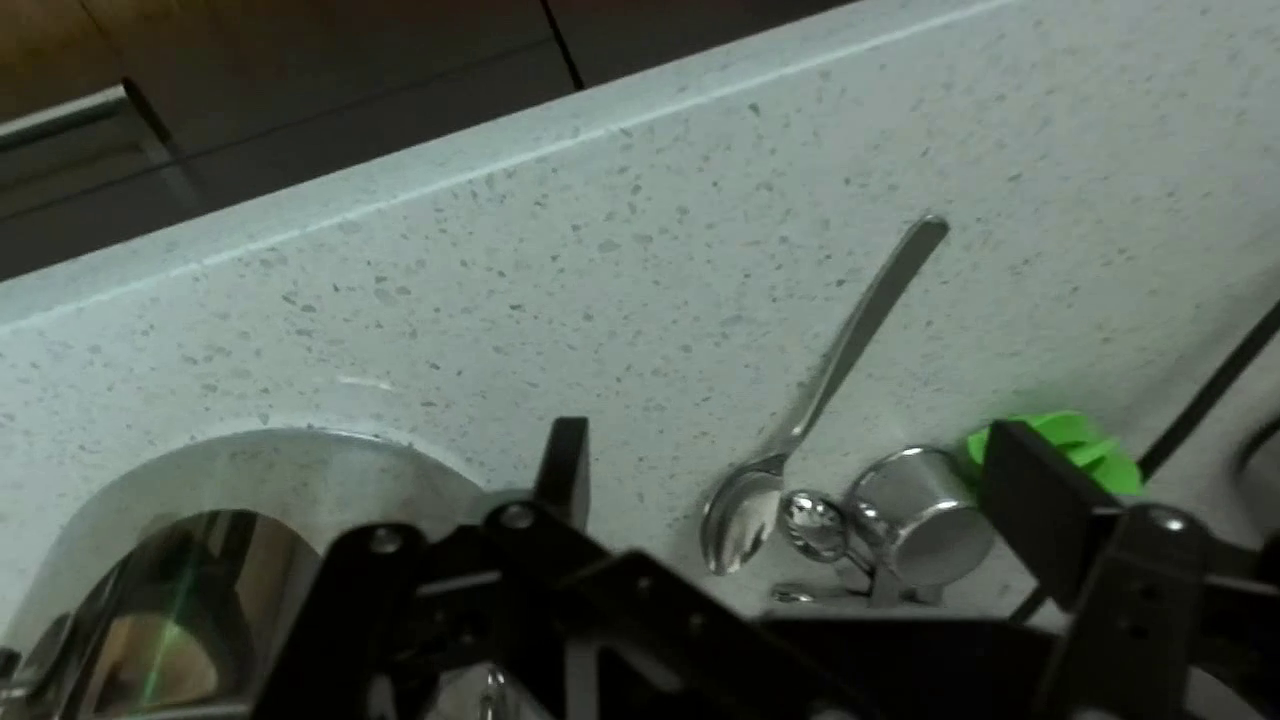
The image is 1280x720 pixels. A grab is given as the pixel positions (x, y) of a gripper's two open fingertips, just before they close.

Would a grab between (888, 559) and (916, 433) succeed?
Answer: Yes

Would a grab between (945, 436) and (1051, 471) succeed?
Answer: No

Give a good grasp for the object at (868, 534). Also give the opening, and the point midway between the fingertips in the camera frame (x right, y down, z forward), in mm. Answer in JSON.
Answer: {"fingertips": [[867, 442], [875, 569]], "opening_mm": 87, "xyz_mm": [98, 64, 316]}

